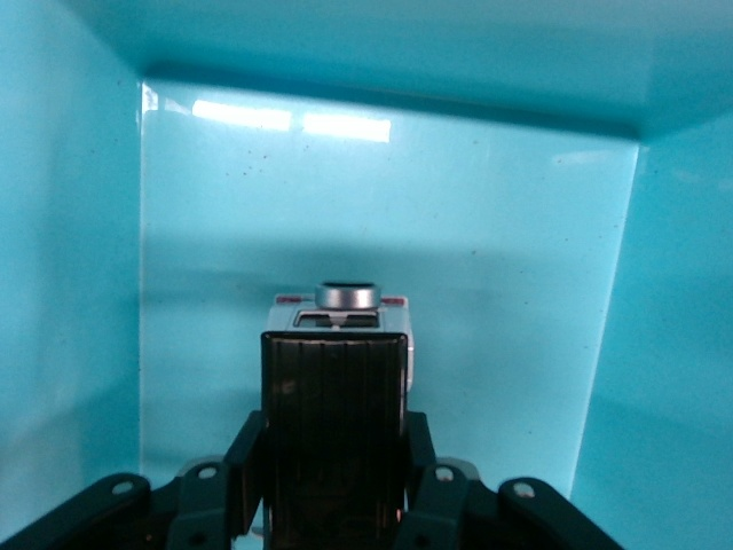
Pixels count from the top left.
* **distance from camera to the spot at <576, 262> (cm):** 21.2
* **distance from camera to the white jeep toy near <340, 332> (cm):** 13.5
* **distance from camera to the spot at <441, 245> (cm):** 20.3
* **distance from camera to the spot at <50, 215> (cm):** 12.9
